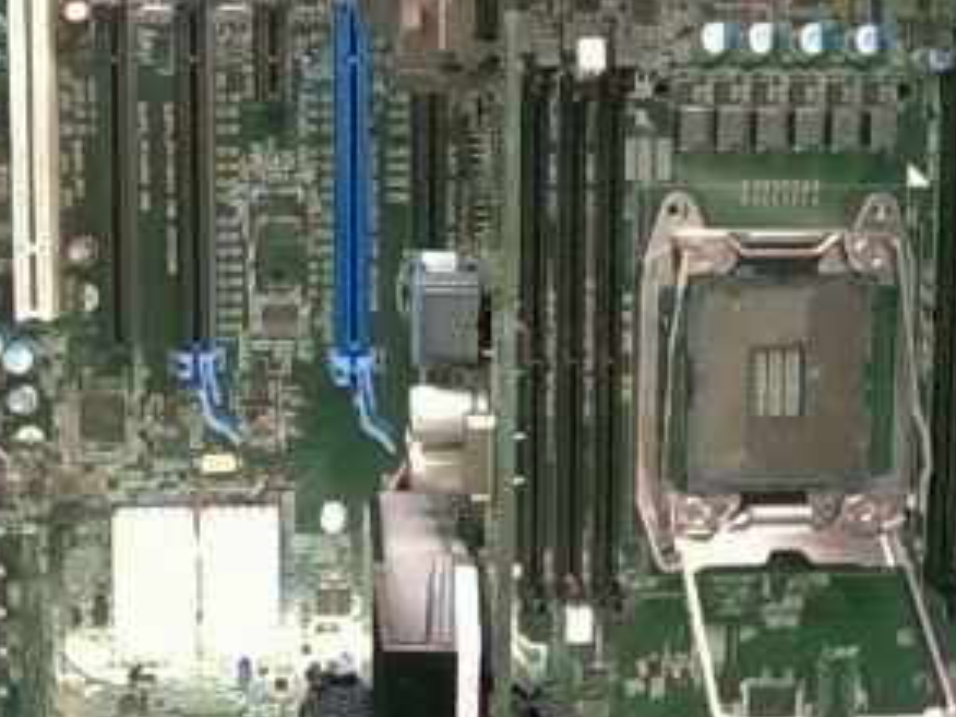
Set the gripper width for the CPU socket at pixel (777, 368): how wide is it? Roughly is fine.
8 centimeters.
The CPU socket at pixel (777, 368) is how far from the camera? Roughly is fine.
35 centimeters.
